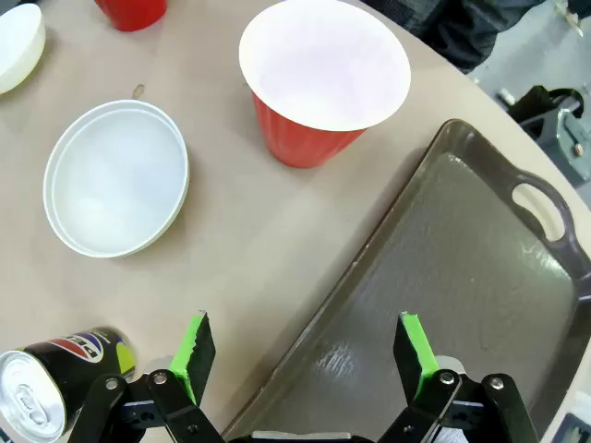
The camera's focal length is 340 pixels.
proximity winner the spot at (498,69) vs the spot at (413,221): The spot at (413,221)
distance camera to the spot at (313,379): 239 millimetres
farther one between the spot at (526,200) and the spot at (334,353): The spot at (526,200)
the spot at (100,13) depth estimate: 268 millimetres
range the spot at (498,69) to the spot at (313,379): 2065 millimetres
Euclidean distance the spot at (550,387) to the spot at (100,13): 639 millimetres
